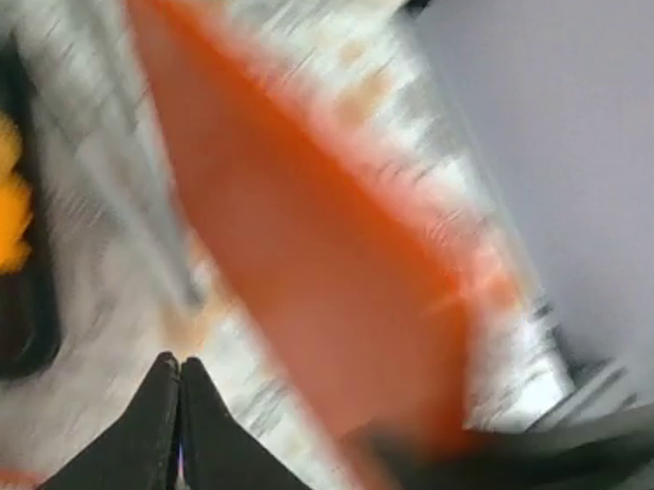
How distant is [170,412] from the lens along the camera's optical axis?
0.109m

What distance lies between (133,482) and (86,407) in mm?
435

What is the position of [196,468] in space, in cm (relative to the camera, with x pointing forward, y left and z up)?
(8.8, 1.6, -2.7)

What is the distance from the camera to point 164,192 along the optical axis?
0.567 metres

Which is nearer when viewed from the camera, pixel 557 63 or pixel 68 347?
pixel 68 347

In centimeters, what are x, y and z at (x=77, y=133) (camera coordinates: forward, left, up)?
(53.3, 18.3, 8.3)

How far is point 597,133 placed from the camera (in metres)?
0.779

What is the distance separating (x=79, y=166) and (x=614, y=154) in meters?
0.513

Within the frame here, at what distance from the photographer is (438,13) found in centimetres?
83.9

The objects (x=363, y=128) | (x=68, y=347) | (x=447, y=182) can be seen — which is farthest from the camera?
(x=447, y=182)

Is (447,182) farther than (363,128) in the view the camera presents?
Yes

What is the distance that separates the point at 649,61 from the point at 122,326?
0.524 metres

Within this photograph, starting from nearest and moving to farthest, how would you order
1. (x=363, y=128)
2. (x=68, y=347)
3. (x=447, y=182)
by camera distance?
(x=68, y=347) → (x=363, y=128) → (x=447, y=182)

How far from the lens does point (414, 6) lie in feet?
2.522

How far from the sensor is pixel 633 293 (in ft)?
2.659

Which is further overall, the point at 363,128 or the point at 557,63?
the point at 557,63

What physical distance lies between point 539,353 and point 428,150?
0.763ft

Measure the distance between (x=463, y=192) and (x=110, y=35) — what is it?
1.261 ft

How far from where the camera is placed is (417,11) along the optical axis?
0.792 meters

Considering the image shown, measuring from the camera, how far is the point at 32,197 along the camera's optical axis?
492 mm

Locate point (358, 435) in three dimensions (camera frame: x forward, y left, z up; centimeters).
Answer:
(31.7, -1.2, -8.0)

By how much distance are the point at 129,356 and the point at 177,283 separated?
69 millimetres

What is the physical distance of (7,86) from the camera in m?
0.503
